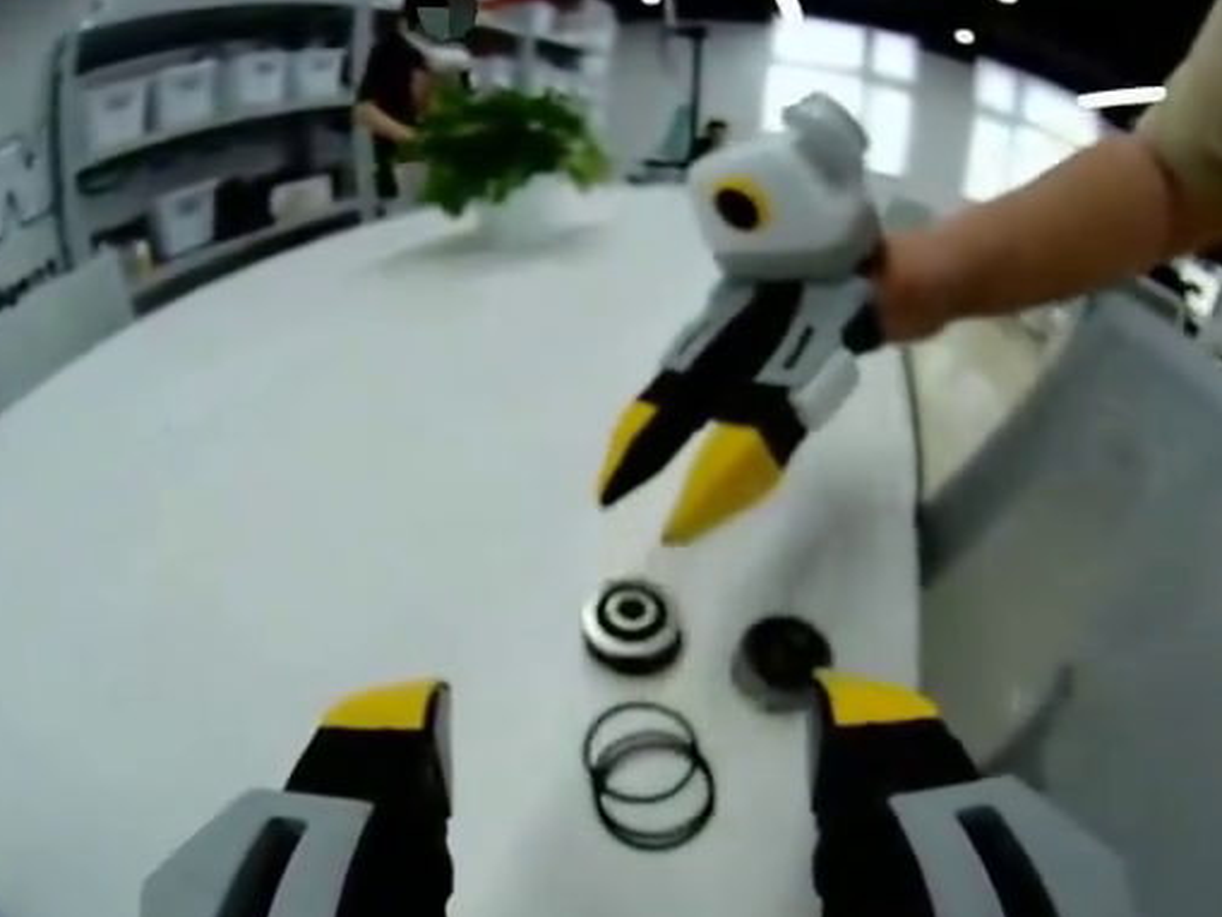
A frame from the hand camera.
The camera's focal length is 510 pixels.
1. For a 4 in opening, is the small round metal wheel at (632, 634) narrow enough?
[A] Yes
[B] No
A
